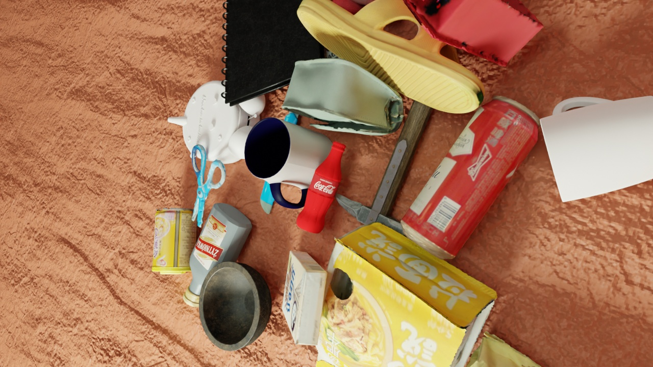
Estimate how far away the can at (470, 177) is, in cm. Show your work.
Endpoints: (521, 104), (420, 246)
Physical size ≈ 18.0 cm
Size in the image = √((521 − 420)² + (246 − 104)²) = 174 px
Focal length ≈ 470 px
Depth = focal length × physical size ÷ size in the image = 470 × 18.0 ÷ 174 = 48.6 cm
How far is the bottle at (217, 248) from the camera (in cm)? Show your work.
Endpoints: (236, 208), (190, 306)
Physical size ≈ 16.7 cm
Size in the image = √((236 − 190)² + (306 − 208)²) = 108 px
Depth = focal length × physical size ÷ size in the image = 470 × 16.7 ÷ 108 = 72.7 cm
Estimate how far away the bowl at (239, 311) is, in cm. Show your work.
Endpoints: (234, 261), (234, 350)
Physical size ≈ 12.7 cm
Size in the image = 350 − 261 = 89 px
Depth = focal length × physical size ÷ size in the image = 470 × 12.7 ÷ 89 = 67.1 cm
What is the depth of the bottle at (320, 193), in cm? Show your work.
Endpoints: (340, 142), (306, 231)
Physical size ≈ 12.2 cm
Size in the image = √((340 − 306)² + (231 − 142)²) = 95 px
Depth = focal length × physical size ÷ size in the image = 470 × 12.2 ÷ 95 = 60.4 cm
